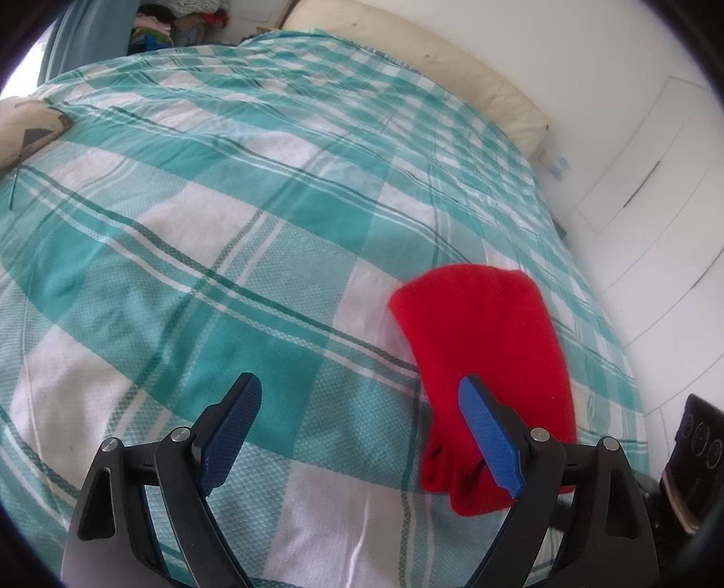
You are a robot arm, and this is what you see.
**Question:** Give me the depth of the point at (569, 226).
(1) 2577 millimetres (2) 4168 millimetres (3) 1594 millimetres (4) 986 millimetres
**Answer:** (3)

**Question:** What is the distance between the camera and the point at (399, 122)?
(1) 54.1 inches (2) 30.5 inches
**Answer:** (2)

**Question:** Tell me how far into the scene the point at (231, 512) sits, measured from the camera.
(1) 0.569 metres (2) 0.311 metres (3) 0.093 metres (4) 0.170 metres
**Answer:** (3)

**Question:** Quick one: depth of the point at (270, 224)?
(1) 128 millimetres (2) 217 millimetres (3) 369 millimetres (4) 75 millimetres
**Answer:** (2)

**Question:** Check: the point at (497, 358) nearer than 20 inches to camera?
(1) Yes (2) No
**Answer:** (1)

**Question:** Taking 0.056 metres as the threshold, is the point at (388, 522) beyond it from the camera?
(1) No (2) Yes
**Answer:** (2)

